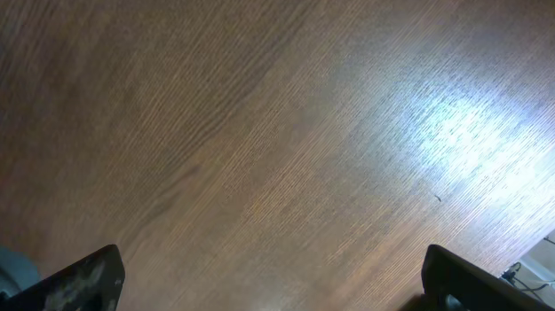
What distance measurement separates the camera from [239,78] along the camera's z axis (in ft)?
0.870

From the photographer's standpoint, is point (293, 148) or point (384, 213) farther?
point (384, 213)

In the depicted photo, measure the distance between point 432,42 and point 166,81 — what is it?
248 millimetres

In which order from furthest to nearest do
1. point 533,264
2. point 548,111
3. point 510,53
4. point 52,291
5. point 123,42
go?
1. point 533,264
2. point 548,111
3. point 510,53
4. point 123,42
5. point 52,291

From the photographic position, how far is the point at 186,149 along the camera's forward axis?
0.283m

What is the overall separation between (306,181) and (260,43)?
142mm

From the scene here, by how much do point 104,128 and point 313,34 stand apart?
0.704 feet

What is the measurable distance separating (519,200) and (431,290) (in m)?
0.331

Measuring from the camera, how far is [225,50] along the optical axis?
257mm

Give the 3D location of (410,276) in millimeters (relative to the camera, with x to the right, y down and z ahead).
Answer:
(162, 147, 350)

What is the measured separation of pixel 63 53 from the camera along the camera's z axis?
0.819 feet

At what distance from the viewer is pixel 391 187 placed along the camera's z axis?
1.015 ft

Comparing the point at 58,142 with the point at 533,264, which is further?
the point at 533,264

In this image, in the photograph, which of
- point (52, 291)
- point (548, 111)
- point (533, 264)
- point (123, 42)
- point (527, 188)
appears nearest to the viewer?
point (52, 291)

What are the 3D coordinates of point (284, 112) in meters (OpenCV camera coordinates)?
(0.007, -0.042, 0.277)

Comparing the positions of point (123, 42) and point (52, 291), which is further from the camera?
point (123, 42)

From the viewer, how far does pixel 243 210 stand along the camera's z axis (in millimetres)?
308

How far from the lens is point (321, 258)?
13.13 inches

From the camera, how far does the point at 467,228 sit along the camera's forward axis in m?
0.333

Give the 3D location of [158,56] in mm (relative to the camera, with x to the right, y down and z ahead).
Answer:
(-106, -89, 255)

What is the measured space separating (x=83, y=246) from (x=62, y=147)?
0.114 meters

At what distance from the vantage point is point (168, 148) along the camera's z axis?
282mm

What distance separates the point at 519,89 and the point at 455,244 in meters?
0.182
